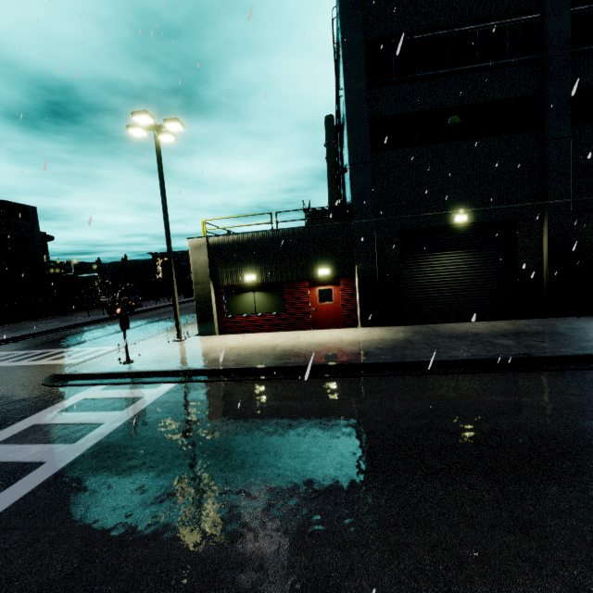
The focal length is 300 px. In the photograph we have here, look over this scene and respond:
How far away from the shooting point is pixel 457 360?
8.37 meters

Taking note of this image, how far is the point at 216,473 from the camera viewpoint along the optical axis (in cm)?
474

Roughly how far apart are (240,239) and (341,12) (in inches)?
421

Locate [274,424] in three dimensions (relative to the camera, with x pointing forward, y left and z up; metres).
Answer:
(6.11, 0.45, -2.65)

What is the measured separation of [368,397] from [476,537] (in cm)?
375

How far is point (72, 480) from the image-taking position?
191 inches

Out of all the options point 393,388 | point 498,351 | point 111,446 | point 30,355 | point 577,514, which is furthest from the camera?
point 30,355

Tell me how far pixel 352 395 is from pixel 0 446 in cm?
761

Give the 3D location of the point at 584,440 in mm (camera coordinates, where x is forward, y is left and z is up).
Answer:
(4816, -4673, -2340)

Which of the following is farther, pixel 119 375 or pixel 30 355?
pixel 30 355

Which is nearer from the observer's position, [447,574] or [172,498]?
[447,574]

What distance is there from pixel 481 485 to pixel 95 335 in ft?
72.2

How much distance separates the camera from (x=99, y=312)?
38.0 m

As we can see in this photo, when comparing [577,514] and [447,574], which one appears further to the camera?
[577,514]

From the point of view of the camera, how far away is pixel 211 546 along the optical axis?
345cm

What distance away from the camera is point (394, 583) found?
9.48 feet

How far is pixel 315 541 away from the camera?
134 inches

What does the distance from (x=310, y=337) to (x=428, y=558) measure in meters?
9.65

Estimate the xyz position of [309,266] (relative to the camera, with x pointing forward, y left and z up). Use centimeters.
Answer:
(1415, -64, 144)

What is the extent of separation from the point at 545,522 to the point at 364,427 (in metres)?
2.79

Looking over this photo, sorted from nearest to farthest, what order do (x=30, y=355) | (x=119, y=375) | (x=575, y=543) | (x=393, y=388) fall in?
(x=575, y=543) < (x=393, y=388) < (x=119, y=375) < (x=30, y=355)

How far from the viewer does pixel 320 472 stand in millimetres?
4570

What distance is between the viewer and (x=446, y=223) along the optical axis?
13.2m
